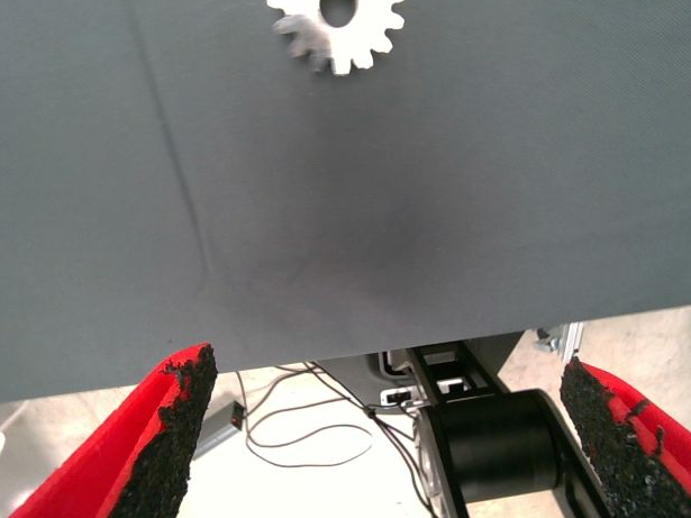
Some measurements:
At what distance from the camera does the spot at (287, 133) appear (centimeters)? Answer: About 21.5 centimeters.
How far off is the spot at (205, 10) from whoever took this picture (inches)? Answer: About 7.4 inches.
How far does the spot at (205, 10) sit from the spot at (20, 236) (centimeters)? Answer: About 14.9 centimeters.
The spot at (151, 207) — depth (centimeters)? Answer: About 22.5 centimeters.
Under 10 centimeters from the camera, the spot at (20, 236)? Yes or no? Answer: No.
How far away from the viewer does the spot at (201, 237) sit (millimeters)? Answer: About 236 millimeters.
